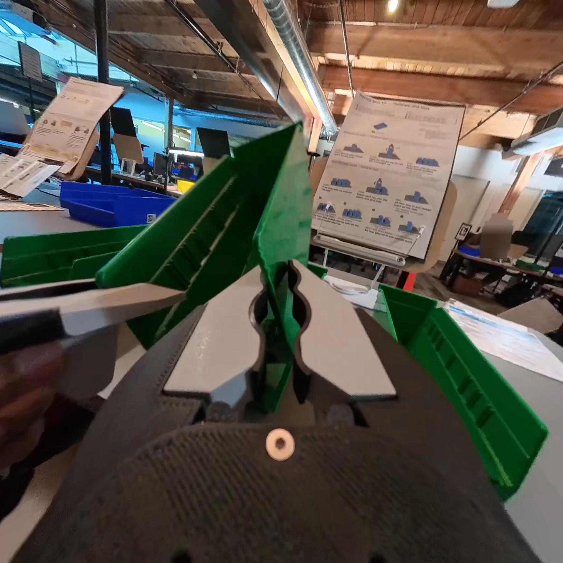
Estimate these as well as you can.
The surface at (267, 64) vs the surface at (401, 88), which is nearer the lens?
The surface at (267, 64).
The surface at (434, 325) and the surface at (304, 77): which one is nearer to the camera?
The surface at (434, 325).
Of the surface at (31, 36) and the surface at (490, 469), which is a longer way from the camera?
The surface at (31, 36).
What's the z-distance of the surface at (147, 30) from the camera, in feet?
15 feet.
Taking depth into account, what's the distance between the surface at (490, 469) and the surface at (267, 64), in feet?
16 feet.
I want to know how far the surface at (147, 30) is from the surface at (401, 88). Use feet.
16 feet.
